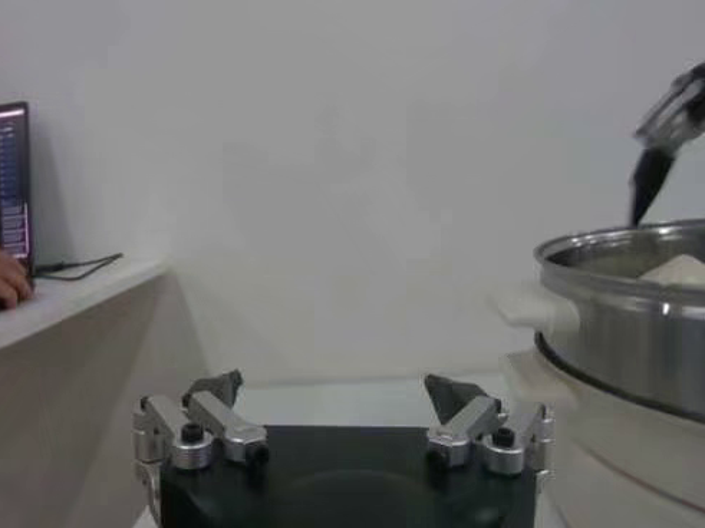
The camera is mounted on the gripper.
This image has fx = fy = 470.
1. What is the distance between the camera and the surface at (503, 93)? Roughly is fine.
25 in
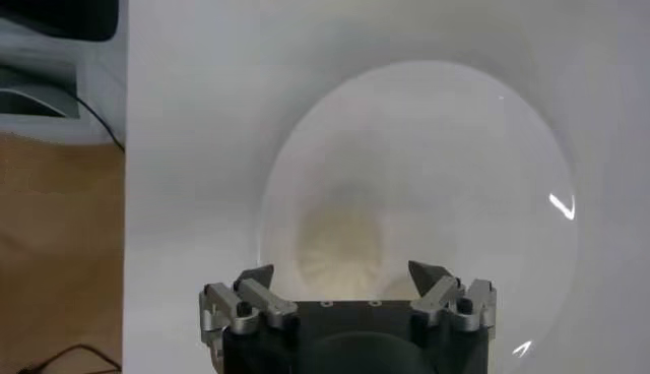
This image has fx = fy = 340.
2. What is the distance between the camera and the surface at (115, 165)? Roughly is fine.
36 in
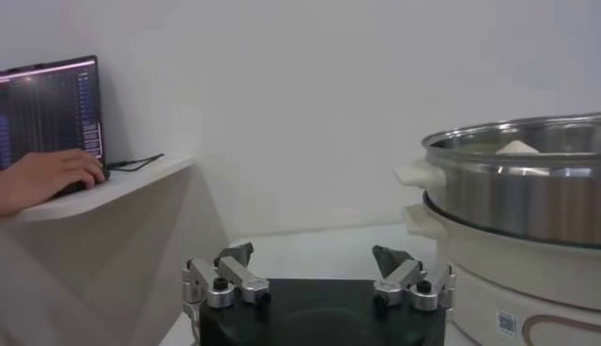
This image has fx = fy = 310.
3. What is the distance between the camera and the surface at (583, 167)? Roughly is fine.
9 in
